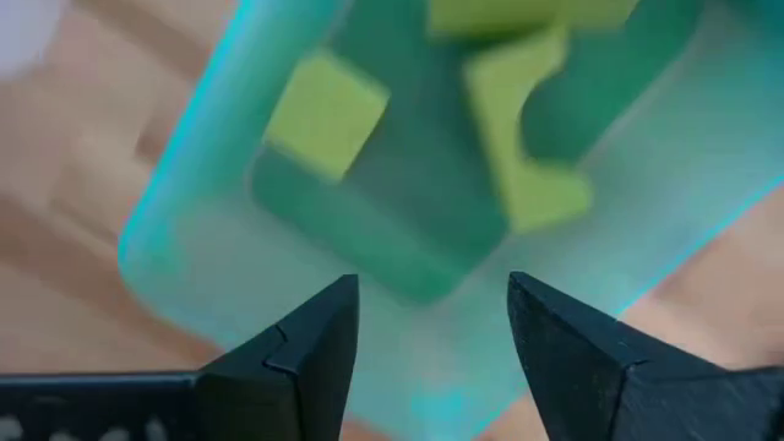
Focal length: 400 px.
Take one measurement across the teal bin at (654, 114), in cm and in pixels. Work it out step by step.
Physical span ≈ 27.7 cm
Edge pixels: (131, 219), (733, 219)
Span in the image = 733 − 131 = 602 px
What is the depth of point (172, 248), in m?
0.194
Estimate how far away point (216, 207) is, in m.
0.184
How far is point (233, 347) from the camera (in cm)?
21.9
